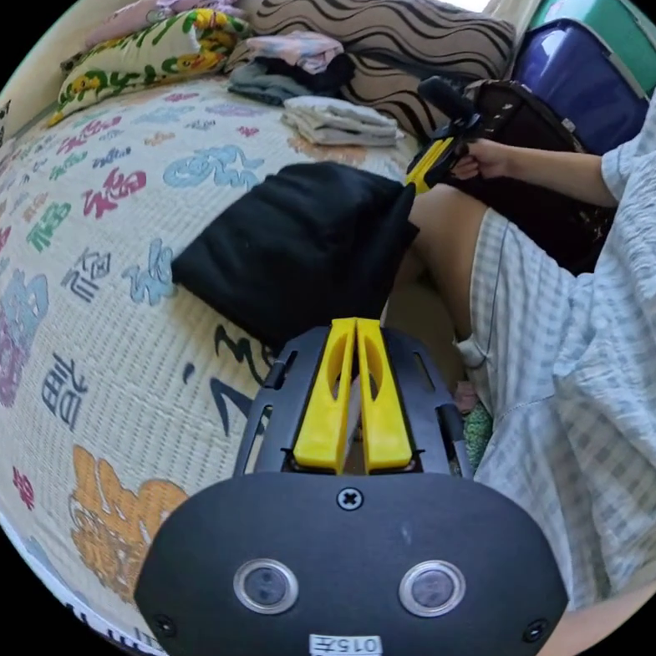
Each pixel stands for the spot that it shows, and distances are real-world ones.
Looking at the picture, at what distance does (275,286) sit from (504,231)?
34.1 centimetres

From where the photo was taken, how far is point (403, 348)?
9.7cm

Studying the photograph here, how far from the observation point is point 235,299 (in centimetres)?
19.5

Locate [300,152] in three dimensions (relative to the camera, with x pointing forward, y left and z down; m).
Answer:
(0.372, 0.062, -0.332)

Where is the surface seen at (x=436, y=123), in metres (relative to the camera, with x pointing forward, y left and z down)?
(0.583, -0.371, -0.739)

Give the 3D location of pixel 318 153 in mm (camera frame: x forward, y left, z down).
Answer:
(385, 27, -341)

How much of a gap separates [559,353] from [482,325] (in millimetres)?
112

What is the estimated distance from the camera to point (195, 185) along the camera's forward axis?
273mm

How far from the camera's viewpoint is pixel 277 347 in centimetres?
21.2

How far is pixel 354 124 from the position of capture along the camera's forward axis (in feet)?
1.311

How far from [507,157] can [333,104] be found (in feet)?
1.194

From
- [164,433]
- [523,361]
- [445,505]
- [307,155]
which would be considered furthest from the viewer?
[307,155]

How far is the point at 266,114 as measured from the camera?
42.8cm

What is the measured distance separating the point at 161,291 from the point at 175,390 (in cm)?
10.1

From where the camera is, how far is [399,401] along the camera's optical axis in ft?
0.255

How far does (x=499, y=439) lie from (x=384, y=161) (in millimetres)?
572

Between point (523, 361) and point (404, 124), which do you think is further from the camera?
point (404, 124)

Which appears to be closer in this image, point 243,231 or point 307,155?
point 243,231

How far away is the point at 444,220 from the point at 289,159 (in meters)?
0.296

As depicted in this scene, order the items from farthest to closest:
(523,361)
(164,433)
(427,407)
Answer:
(523,361) > (164,433) > (427,407)

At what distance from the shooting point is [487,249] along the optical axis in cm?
28.1

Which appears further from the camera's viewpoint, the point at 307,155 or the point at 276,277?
the point at 307,155

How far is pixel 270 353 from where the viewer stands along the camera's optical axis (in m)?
0.217
